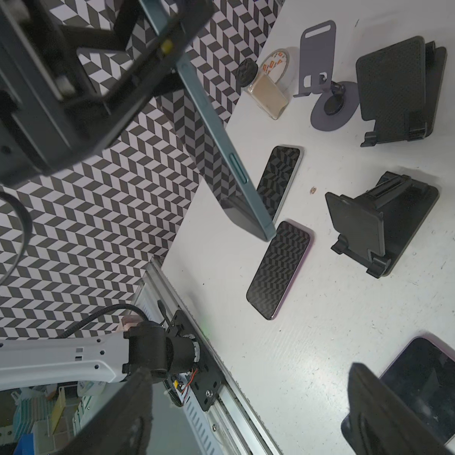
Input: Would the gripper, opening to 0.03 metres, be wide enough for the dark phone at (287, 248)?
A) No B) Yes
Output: A)
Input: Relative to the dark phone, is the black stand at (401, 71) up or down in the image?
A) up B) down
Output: A)
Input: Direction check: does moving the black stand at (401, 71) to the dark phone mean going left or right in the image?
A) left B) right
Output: A)
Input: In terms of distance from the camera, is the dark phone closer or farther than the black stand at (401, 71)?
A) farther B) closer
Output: A)
